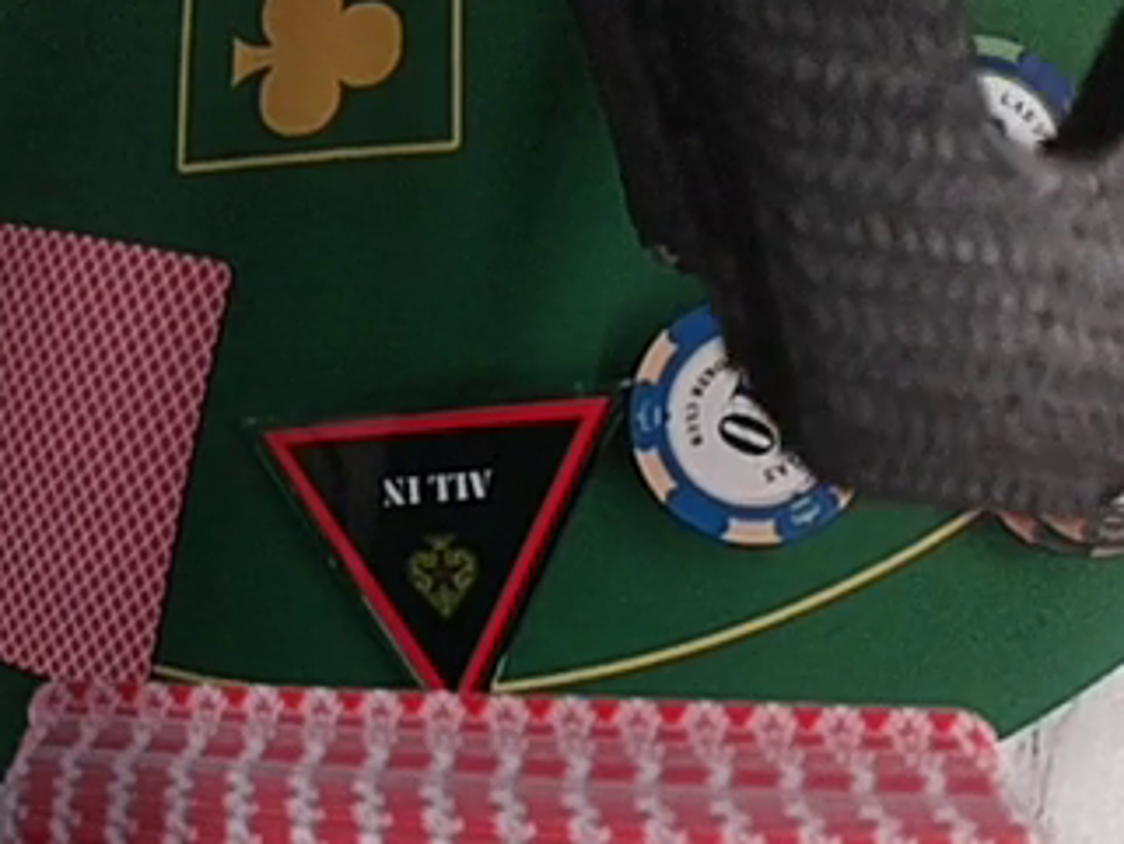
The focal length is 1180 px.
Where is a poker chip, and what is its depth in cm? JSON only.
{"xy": [726, 432], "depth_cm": 18.3}
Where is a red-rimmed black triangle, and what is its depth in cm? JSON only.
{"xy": [435, 506], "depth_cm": 19.8}
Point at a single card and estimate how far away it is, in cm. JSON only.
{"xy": [64, 450], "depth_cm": 22.3}
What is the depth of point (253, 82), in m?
0.206
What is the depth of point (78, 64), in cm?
21.4
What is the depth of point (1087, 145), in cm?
3.8
